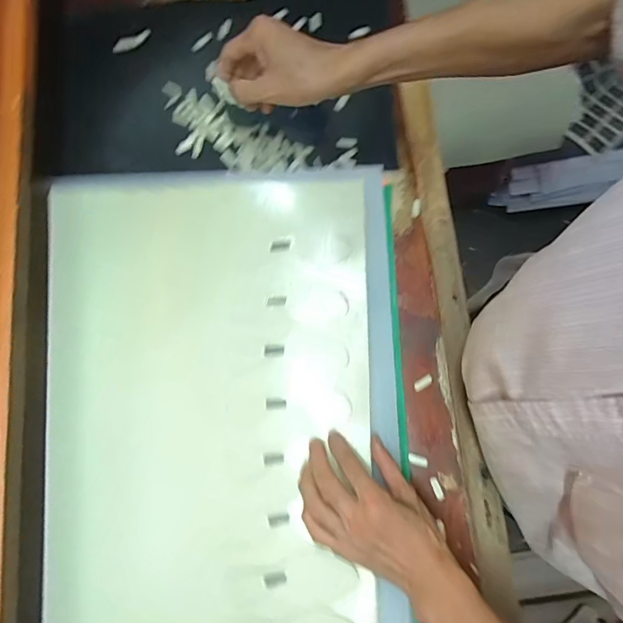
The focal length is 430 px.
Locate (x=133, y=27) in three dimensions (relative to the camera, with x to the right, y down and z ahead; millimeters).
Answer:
(-256, -409, 625)

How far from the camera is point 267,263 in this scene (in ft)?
1.639

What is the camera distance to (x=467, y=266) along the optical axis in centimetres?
152.4

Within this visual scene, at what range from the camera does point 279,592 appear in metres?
0.429

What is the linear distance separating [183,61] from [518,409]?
0.621m

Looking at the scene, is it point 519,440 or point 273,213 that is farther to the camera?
point 273,213

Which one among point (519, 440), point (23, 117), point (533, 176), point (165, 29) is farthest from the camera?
point (533, 176)

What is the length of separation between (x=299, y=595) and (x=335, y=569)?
4.4 cm

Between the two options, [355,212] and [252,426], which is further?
[355,212]

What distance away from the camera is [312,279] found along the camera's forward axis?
49.6 centimetres

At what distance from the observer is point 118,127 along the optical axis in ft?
2.002

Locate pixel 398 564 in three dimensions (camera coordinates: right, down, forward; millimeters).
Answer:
(78, 225, 387)

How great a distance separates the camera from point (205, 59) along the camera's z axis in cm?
62.0

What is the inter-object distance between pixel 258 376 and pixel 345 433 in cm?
11.1

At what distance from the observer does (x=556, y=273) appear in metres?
0.277

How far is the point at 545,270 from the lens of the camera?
0.936ft

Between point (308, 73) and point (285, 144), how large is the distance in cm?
16.7

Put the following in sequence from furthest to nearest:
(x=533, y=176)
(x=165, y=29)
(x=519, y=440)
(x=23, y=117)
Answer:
(x=533, y=176)
(x=165, y=29)
(x=23, y=117)
(x=519, y=440)

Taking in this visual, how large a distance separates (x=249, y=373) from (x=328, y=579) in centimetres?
21.9

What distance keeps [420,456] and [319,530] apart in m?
0.155

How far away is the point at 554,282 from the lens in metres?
0.278

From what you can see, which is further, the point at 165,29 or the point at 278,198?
the point at 165,29

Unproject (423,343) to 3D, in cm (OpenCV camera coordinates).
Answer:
(13.3, 3.7, 51.5)
